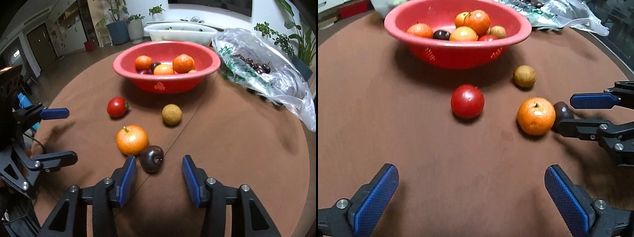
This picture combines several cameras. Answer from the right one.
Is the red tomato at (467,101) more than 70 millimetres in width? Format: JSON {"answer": false}
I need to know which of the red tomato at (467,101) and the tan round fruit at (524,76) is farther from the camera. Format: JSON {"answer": "tan round fruit"}
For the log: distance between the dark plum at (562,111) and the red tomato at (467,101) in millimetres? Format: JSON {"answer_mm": 98}
